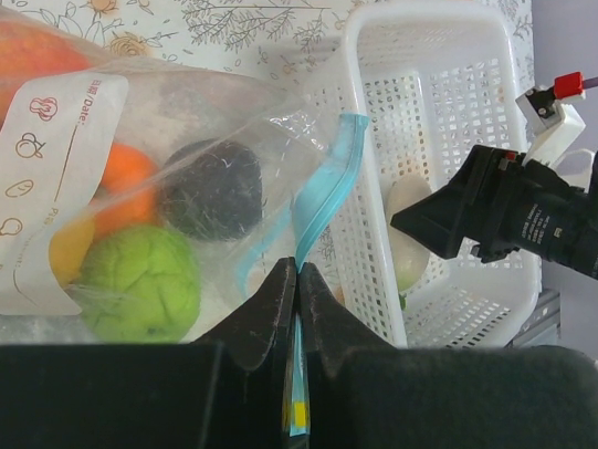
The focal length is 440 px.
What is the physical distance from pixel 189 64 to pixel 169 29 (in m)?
0.029

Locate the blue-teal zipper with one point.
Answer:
[326,186]

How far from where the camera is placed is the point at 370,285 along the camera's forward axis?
366mm

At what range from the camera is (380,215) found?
0.336m

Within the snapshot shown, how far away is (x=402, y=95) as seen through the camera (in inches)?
19.95

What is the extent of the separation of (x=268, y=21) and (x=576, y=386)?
411 millimetres

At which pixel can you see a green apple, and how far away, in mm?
(138, 280), 211 mm

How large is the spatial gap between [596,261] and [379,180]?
0.738 ft

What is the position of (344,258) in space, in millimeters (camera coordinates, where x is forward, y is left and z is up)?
(398, -42, -31)

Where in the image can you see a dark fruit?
[212,189]

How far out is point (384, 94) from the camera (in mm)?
485

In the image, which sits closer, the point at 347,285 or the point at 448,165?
the point at 347,285

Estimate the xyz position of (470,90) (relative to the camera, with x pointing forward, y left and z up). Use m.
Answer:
(0.491, -0.196, 0.154)

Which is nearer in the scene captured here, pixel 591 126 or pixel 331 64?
pixel 331 64

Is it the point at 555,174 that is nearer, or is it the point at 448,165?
the point at 555,174

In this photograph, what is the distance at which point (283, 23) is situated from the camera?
1.314 ft

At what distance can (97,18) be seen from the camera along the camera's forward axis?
301 millimetres

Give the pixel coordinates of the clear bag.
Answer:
(177, 114)

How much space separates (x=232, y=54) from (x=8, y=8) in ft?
0.532

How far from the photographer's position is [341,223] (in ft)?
1.268

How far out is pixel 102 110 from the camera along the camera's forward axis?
191 mm
